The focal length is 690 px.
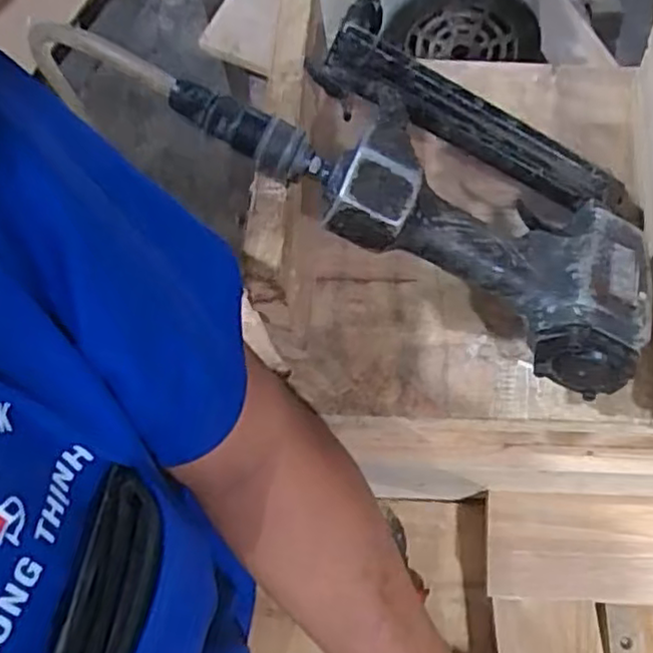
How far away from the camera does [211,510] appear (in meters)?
0.383

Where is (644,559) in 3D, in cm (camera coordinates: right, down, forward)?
(23.0, 16.9, 46.4)

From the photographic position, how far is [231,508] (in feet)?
1.229

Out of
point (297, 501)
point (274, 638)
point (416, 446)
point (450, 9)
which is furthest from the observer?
point (450, 9)

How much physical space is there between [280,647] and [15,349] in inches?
14.64

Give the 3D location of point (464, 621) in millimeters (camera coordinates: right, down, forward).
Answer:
(105, 222, 501)

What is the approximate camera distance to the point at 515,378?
1.408 feet

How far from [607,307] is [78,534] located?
0.905 feet

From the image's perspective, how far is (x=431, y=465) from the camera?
0.464m

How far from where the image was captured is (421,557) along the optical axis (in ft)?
1.711

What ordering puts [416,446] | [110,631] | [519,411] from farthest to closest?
1. [416,446]
2. [519,411]
3. [110,631]

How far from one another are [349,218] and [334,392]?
0.126 m

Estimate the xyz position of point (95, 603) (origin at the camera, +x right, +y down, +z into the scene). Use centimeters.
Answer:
(-7.5, 9.3, 24.2)

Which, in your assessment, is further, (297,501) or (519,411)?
(519,411)

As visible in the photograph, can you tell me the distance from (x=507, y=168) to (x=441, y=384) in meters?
0.146

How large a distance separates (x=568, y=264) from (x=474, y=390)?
0.099 meters

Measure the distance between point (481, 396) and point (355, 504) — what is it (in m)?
0.104

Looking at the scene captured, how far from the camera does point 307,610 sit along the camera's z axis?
37.9 centimetres

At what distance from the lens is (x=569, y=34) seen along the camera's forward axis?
83.3 cm

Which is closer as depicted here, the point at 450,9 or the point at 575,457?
the point at 575,457

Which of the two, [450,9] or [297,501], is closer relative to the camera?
[297,501]

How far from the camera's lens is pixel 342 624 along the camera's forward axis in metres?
0.376

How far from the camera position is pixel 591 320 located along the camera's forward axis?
1.189ft
